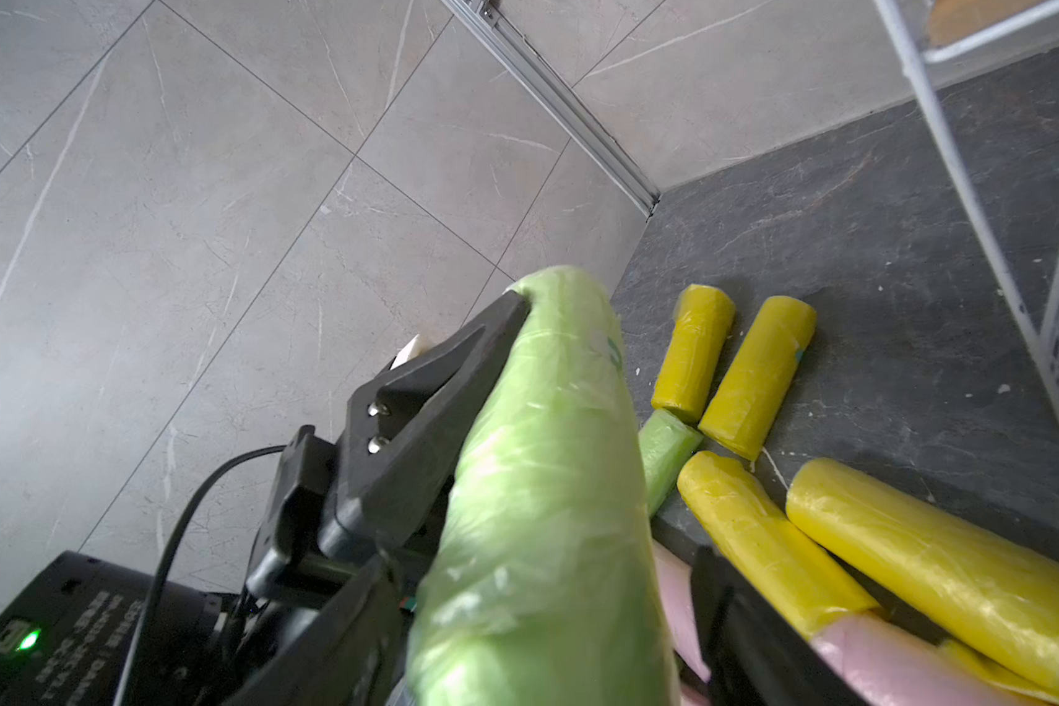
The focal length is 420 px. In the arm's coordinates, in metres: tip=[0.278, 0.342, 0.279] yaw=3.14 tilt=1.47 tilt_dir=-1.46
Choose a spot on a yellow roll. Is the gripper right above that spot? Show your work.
Yellow roll: at (780, 560)
Spot straight below the gripper: (556, 572)
Offset right in the image: about -0.026 m, after correcting for the viewing angle (in raw pixels, the point is right of the landing spot)
Offset up in the image: about 0.091 m
Image right, in the arm's axes = (cos(yaw), sin(yaw)) = (cos(3.14), sin(3.14)) = (-1.000, 0.002)
Image up, in the arm's axes = (-sin(yaw), cos(yaw)) = (-0.002, -1.000)
Move = offset right * image right + offset up * image up = -0.026 * (-1.000, 0.002) + 0.091 * (-0.002, -1.000) = (0.026, -0.091) m
New position = tip + move = (0.278, 0.342) + (0.026, -0.091) = (0.304, 0.251) m
Distance to move = sqrt(0.026^2 + (-0.091)^2) = 0.095 m
Lined up (within 0.02 m)? 0.095 >= 0.02, so no
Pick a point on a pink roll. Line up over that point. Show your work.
Pink roll: at (899, 673)
Spot straight below the gripper: (556, 572)
Offset right in the image: about 0.007 m
Offset up in the image: about 0.026 m, after correcting for the viewing angle (in raw pixels, the point is below the landing spot)
Image right, in the arm's axes = (cos(yaw), sin(yaw)) = (cos(3.14), sin(3.14)) = (-1.000, 0.002)
Image up, in the arm's axes = (-sin(yaw), cos(yaw)) = (-0.002, -1.000)
Move = offset right * image right + offset up * image up = 0.007 * (-1.000, 0.002) + 0.026 * (-0.002, -1.000) = (-0.007, -0.026) m
New position = tip + move = (0.278, 0.342) + (-0.007, -0.026) = (0.271, 0.316) m
Distance to move = sqrt((-0.007)^2 + (-0.026)^2) = 0.027 m
Lined up before the move (within 0.02 m)? 0.027 >= 0.02, so no
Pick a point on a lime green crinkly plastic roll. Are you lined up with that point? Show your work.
Lime green crinkly plastic roll: at (540, 624)
Spot straight below the gripper: (556, 572)
Offset right in the image: about 0.005 m, after correcting for the viewing angle (in raw pixels, the point is left of the landing spot)
Offset up in the image: about -0.015 m
Image right, in the arm's axes = (cos(yaw), sin(yaw)) = (cos(3.14), sin(3.14)) = (-1.000, 0.002)
Image up, in the arm's axes = (-sin(yaw), cos(yaw)) = (-0.002, -1.000)
Move = offset right * image right + offset up * image up = 0.005 * (-1.000, 0.002) + (-0.015) * (-0.002, -1.000) = (-0.005, 0.015) m
New position = tip + move = (0.278, 0.342) + (-0.005, 0.015) = (0.273, 0.357) m
Distance to move = sqrt((-0.005)^2 + 0.015^2) = 0.016 m
Lined up (within 0.02 m)? 0.016 < 0.02, so yes
